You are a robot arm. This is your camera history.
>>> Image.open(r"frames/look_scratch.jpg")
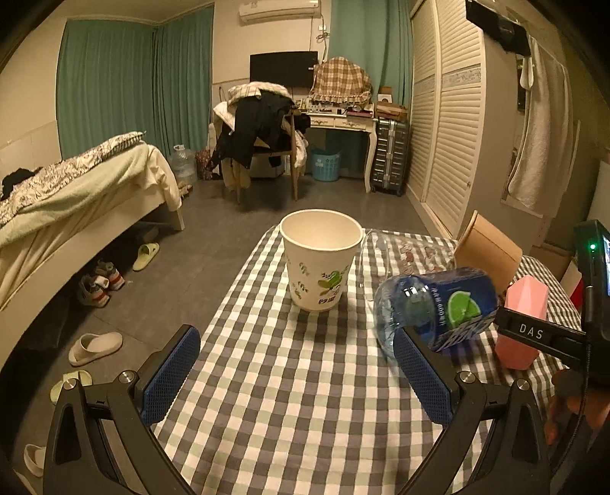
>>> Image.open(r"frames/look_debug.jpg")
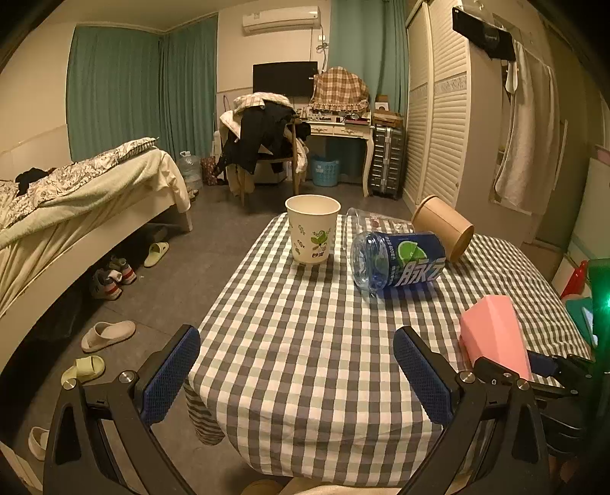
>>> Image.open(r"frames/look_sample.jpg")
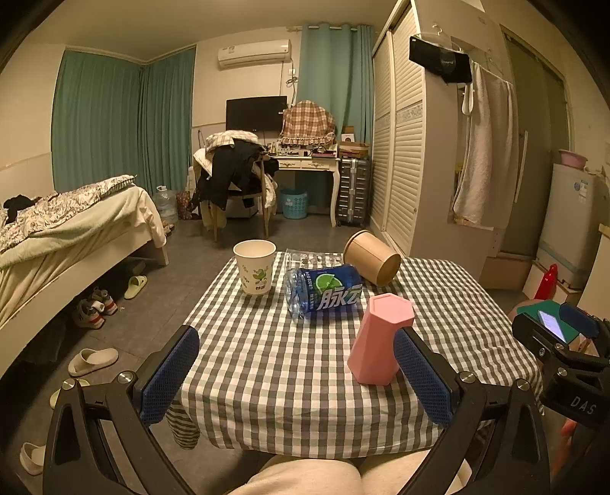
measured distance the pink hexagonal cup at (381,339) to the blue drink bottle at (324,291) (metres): 0.131
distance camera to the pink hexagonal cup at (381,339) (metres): 0.208
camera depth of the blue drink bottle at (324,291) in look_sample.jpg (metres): 0.327
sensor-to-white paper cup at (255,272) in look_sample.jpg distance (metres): 0.371
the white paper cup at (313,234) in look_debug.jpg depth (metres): 0.286
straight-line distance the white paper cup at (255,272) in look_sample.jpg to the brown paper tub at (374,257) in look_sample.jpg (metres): 0.205
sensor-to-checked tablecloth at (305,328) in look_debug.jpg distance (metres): 0.225
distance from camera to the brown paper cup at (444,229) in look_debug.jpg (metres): 0.296
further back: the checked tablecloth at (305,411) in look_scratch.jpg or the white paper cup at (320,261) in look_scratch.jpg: white paper cup
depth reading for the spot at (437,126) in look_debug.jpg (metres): 1.241
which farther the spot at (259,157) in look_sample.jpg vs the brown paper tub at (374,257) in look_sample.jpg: spot at (259,157) in look_sample.jpg
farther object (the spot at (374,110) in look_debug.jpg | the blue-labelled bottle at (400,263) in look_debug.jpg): spot at (374,110) in look_debug.jpg
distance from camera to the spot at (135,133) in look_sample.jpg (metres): 2.401
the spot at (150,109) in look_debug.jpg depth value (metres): 2.227
